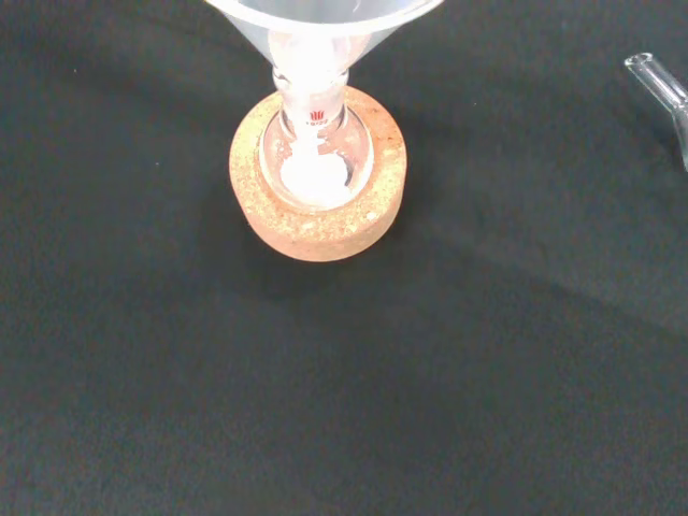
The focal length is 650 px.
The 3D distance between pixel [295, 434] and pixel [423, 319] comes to 7.5 centimeters.
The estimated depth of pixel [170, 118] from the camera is 32.7 centimeters.
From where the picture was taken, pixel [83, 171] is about 31.8 centimeters away.
